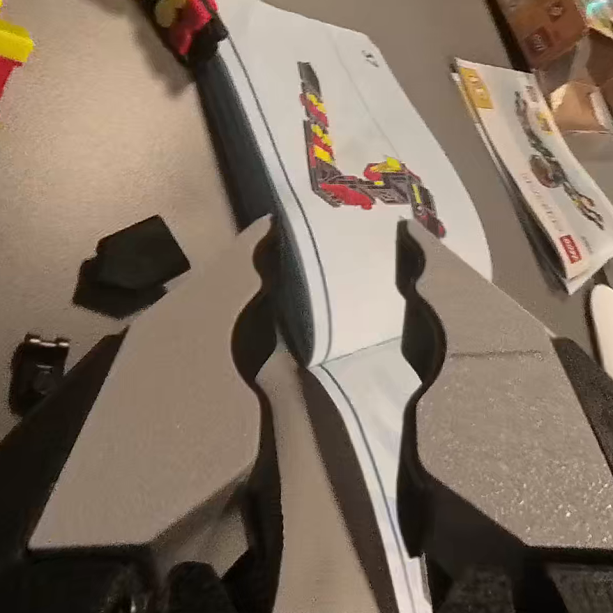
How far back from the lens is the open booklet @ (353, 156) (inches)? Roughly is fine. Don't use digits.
Eight inches

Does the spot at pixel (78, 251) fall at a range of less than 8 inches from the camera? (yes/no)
Yes

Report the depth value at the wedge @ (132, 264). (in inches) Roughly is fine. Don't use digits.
Five inches

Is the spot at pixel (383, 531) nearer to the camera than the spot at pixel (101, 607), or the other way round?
The spot at pixel (101, 607)

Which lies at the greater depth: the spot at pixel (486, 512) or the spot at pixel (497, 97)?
The spot at pixel (497, 97)

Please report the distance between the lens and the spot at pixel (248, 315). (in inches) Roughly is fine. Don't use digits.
Four inches

